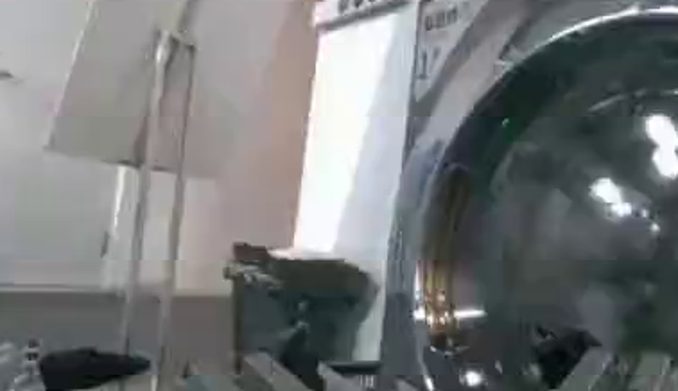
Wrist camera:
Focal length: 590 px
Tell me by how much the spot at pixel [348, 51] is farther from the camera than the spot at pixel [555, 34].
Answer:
Around 1.72 m.
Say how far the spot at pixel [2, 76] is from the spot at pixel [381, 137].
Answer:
Around 1.96 m.
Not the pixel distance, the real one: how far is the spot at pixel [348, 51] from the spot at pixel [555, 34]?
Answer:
Around 1.77 m.
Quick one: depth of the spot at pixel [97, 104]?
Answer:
Around 1.51 m.
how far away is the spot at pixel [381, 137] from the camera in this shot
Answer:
Around 2.02 m.
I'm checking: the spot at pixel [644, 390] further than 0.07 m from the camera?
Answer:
Yes.
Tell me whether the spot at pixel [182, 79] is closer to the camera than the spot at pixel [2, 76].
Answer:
Yes.
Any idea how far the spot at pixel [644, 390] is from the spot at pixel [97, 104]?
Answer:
Around 1.55 m.
